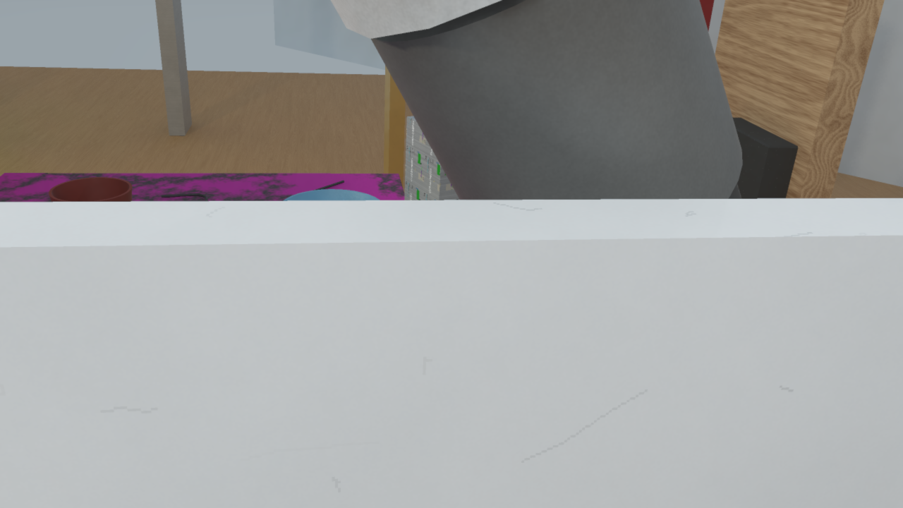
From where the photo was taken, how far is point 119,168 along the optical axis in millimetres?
3218

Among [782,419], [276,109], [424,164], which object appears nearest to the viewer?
[782,419]

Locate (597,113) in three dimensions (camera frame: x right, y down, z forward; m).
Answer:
(0.030, -0.029, 0.158)

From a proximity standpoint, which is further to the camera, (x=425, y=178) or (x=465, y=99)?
(x=425, y=178)

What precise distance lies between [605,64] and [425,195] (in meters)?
0.86

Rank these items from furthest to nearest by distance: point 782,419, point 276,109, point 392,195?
point 276,109, point 392,195, point 782,419

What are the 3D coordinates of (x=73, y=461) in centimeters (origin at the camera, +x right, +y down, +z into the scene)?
(-6.7, 3.7, 13.4)

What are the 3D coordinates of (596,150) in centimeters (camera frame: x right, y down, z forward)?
(3.1, -2.2, 16.3)

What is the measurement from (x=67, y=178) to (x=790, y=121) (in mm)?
1622

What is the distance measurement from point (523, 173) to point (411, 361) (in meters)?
0.05

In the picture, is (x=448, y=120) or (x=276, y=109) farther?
(x=276, y=109)

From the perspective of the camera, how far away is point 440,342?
136 mm

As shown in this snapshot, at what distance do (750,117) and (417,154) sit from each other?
54.31 inches

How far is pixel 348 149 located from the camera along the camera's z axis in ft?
11.97

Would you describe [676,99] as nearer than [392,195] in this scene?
Yes

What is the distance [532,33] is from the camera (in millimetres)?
147

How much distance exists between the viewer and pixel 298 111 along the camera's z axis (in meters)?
4.28

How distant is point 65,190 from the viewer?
92.4cm

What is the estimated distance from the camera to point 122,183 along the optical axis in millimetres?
942

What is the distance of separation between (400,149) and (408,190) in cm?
162.3

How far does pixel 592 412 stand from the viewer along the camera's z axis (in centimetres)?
14.8

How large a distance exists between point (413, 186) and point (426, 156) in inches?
2.39

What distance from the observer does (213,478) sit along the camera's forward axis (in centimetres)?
14.1
